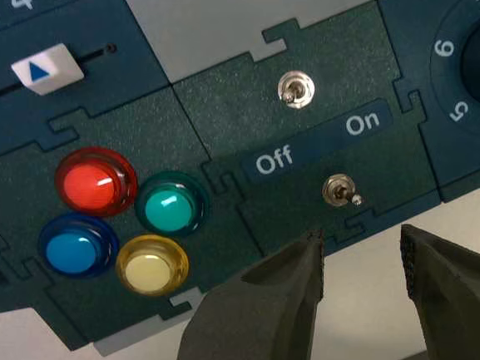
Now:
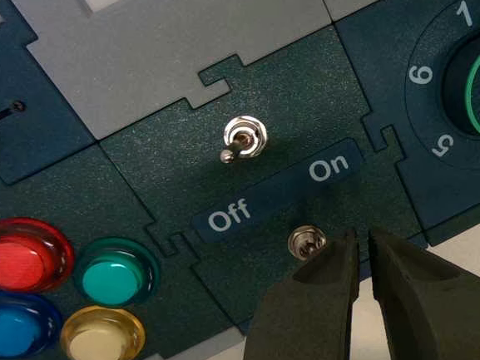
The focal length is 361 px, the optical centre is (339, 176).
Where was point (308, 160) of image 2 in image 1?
[346, 114]
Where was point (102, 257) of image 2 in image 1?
[162, 189]
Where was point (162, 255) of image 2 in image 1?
[213, 192]
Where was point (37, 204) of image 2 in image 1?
[112, 136]
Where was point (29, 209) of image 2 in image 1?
[105, 141]
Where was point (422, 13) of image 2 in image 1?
out of view
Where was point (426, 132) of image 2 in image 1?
[445, 98]
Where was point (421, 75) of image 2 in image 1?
[444, 48]
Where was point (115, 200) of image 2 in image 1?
[179, 138]
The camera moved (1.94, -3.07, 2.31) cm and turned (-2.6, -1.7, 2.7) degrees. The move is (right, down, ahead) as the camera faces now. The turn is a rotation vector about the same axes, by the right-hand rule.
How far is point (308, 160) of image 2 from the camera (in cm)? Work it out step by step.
Match in image 1: (346, 114)
Lens distortion: small
With the camera's turn undone = (346, 114) rotated by (2.6, 1.7, -2.7) degrees = (353, 96)
Shift in y = 96 - 160 = -64 px
Pixels from centre = 96 - 176 = -80 px
Depth = (focal length * move down - pixels from centre * move ahead) / shift = (361 * (-3.07) - (-80) * 2.31) / (-64) = (-1108.27 - (-184.8)) / (-64) = -923.47 / (-64) = 14.4 cm
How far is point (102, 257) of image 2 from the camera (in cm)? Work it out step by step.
Match in image 1: (162, 189)
Lens distortion: small
With the camera's turn undone = (162, 189) rotated by (2.6, 1.7, -2.7) degrees = (176, 180)
Shift in y = 180 - 257 = -77 px
Pixels from centre = 180 - 176 = 4 px
Depth = (focal length * move down - pixels from centre * move ahead) / shift = (361 * (-3.07) - 4 * 2.31) / (-77) = (-1108.27 - 9.24) / (-77) = -1117.51 / (-77) = 14.5 cm
